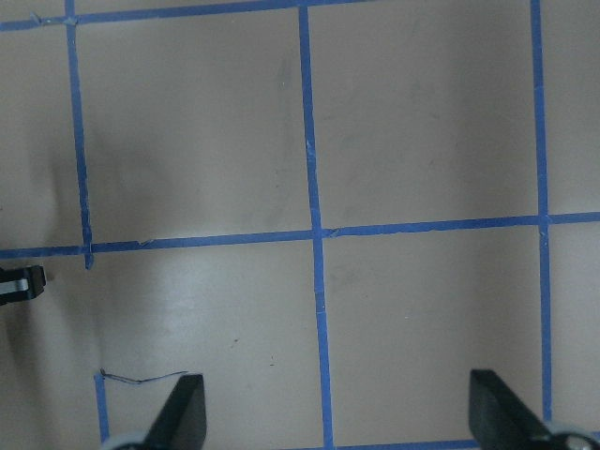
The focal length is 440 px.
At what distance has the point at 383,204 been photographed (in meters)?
0.460

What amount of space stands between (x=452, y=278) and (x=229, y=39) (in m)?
0.343

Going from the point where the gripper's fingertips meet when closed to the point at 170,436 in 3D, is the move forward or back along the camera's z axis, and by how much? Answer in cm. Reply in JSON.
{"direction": "back", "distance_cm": 5.0}

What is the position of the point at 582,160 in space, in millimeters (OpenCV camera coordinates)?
(293, -67, 453)

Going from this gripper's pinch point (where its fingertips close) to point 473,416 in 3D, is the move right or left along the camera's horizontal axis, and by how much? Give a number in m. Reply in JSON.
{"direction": "right", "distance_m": 0.044}

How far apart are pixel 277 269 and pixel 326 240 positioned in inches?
2.39

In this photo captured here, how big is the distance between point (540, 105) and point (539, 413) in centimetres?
33.0

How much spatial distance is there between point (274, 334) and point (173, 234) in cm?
15.2

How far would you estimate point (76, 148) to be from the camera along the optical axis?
463 millimetres

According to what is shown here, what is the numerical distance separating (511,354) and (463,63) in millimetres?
312

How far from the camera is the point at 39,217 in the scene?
1.537 ft

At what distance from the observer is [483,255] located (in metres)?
0.461

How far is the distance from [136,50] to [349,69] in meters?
0.223

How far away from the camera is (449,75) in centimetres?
45.0

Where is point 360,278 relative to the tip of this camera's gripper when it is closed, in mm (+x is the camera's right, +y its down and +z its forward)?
(51, 0, 306)

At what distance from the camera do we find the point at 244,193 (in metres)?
0.463

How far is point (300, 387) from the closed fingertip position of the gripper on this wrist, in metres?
0.337

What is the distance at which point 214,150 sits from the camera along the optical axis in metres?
0.460

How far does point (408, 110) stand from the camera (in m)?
0.453

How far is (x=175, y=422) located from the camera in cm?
11.5

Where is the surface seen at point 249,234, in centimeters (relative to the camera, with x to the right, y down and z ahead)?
(-5.6, 1.0, 46.5)

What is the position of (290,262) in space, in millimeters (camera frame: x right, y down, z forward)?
(-13, 41, 466)
